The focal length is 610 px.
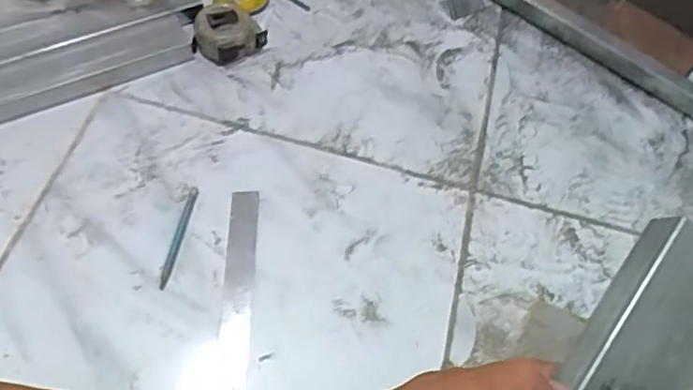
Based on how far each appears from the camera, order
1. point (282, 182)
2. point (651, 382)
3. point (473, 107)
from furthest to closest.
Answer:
point (473, 107), point (282, 182), point (651, 382)

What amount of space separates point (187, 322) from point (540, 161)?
39.6 centimetres

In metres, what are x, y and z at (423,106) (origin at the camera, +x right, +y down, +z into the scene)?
(0.086, -0.099, 0.674)

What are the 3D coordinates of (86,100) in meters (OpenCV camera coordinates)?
(-0.268, -0.097, 0.625)

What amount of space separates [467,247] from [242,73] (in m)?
0.309

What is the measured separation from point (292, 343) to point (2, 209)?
0.293 meters

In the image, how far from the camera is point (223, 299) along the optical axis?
0.536 m

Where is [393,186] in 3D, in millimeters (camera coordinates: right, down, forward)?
(48, -9, 613)

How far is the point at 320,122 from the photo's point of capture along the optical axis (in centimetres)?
64.1

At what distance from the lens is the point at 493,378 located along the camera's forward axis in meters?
0.260

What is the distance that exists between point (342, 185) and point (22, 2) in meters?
0.401

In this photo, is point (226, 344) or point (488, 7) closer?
point (226, 344)

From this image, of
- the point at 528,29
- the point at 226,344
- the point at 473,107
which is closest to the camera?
the point at 226,344

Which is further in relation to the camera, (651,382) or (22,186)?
(22,186)

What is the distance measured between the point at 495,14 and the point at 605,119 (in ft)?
0.622

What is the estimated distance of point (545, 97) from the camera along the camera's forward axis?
2.298 feet

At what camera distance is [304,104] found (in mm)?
654

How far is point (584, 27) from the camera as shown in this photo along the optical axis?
2.452ft

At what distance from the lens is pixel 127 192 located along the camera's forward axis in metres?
0.579

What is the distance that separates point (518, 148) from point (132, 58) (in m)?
0.423

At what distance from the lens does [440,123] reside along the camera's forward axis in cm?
66.0

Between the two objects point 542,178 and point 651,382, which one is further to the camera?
point 542,178

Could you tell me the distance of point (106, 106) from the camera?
2.061ft
